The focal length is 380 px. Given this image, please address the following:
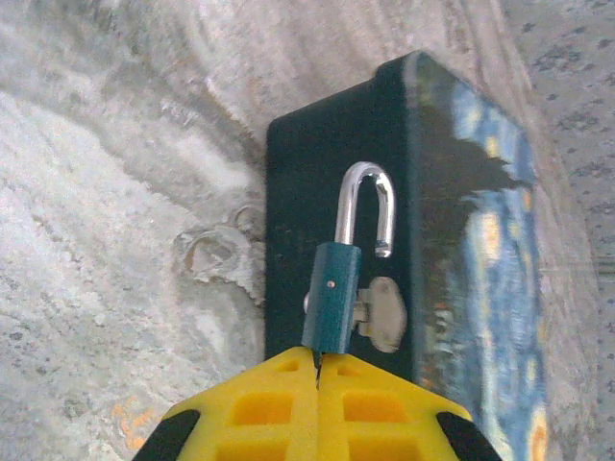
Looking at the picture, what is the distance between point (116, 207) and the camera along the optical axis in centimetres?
12.4

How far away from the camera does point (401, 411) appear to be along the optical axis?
6.6 centimetres

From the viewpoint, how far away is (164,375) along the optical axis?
132 mm

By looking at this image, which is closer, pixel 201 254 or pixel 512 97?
pixel 201 254

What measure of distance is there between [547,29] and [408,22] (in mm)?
282

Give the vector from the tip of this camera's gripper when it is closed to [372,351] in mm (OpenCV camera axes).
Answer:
(18, 3, 26)

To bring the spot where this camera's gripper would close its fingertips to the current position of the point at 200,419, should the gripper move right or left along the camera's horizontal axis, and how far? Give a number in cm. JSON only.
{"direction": "left", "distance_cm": 2.0}

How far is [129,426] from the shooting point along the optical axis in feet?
0.400

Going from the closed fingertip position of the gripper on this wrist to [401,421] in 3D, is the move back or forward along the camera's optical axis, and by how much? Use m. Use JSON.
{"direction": "back", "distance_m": 0.028}

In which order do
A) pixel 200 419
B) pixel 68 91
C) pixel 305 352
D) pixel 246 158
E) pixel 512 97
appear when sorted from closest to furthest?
pixel 200 419 → pixel 305 352 → pixel 68 91 → pixel 246 158 → pixel 512 97

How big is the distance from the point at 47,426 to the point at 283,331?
0.081 m

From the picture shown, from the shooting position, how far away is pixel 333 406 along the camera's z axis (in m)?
0.065

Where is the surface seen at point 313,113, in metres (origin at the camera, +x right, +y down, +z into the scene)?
(0.001, -0.046, 0.148)

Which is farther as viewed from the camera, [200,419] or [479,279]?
[479,279]

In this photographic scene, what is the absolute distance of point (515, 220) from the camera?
0.177 m

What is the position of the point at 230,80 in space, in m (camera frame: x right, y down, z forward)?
(-0.035, -0.064, 0.159)

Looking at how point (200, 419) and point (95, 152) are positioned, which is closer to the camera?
point (200, 419)

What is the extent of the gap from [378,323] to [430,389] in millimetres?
25

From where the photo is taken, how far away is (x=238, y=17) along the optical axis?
165 mm

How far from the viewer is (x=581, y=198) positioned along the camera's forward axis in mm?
663

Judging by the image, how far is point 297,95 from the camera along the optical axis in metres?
0.187

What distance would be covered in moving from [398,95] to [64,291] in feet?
0.388

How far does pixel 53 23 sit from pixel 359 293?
127mm

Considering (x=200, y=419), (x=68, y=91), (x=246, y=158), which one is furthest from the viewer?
(x=246, y=158)

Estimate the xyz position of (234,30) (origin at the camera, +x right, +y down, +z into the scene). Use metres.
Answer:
(-0.034, -0.087, 0.162)

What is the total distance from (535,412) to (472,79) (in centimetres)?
29.0

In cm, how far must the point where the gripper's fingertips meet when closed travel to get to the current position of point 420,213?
5.6
